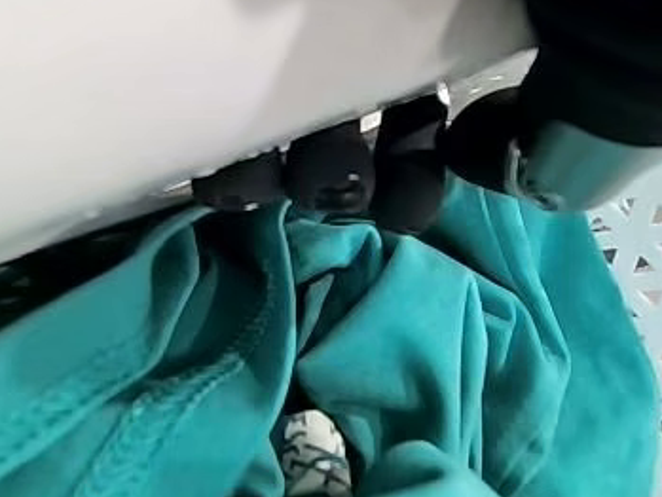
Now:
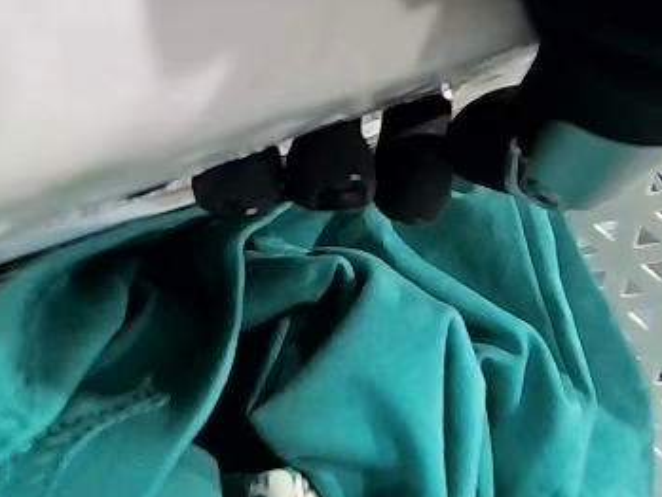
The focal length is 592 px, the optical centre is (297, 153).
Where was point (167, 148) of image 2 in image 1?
moved
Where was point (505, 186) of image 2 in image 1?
on the gripper
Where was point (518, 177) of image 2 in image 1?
on the gripper
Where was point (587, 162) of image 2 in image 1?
on the gripper
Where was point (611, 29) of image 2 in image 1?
on the gripper
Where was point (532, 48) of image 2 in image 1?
on the gripper
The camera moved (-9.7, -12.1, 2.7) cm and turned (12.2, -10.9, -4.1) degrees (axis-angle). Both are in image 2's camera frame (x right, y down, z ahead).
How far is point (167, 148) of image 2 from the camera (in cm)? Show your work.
Same point in image 1: it moved, so can't triangulate
Depth ~ 6.5 cm
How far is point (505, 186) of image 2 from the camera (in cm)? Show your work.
Same point in image 1: it moves with the camera, so can't triangulate
Depth ~ 11.3 cm
